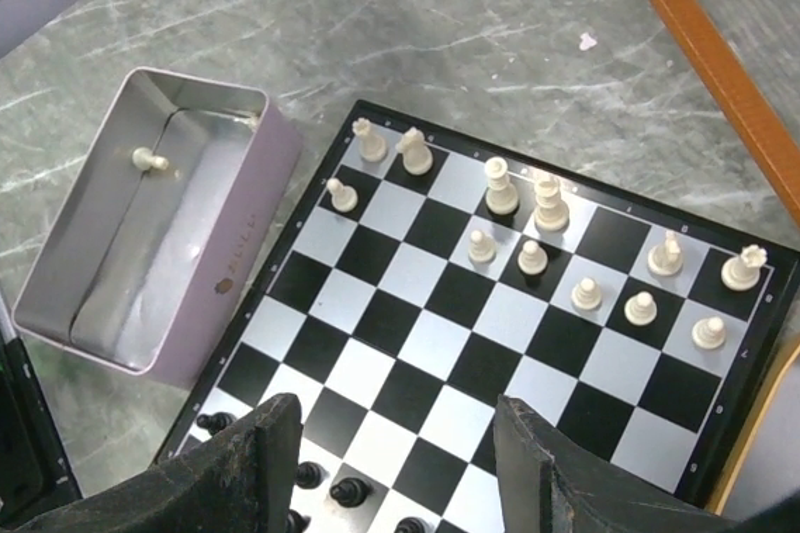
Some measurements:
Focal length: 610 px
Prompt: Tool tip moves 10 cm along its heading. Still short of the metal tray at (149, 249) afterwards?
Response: Yes

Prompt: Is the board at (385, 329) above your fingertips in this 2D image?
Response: Yes

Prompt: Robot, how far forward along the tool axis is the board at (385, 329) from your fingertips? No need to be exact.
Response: About 15 cm

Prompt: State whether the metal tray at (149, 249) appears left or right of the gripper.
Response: Left

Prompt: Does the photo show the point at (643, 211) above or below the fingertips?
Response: Above

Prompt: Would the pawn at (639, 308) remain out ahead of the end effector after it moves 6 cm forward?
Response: Yes

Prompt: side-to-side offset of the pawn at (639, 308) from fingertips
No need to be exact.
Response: 12 cm to the right

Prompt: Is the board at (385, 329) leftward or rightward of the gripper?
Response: Left

